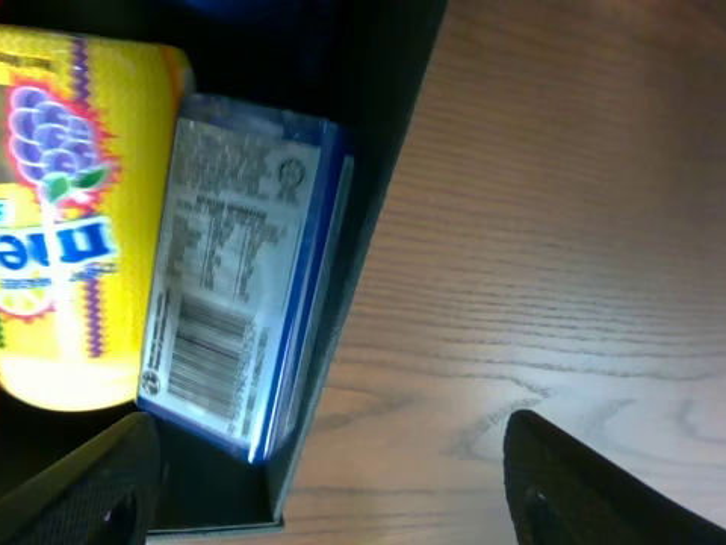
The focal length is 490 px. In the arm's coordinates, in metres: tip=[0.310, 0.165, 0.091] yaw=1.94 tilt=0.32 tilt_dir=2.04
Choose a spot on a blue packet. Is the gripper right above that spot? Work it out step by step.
Blue packet: pixel (254, 308)
Spot straight below the gripper: (296, 387)
Offset right in the image ≈ -0.008 m
Offset up in the image ≈ 0.020 m
Image right, in the arm's axes = (cos(yaw), sin(yaw)) = (cos(1.94), sin(1.94)) = (-0.361, 0.933)
Image up, in the arm's axes = (-sin(yaw), cos(yaw)) = (-0.933, -0.361)
Move = offset right × image right + offset up × image up = -0.008 × (-0.361, 0.933) + 0.020 × (-0.933, -0.361) = (-0.016, -0.015) m
Goal = tip + move = (0.310, 0.165) + (-0.016, -0.015) = (0.294, 0.150) m
Length of the move = √((-0.016)² + (-0.015)²) = 0.022 m
Lined up (within 0.02 m)? 0.022 ≥ 0.02, so no
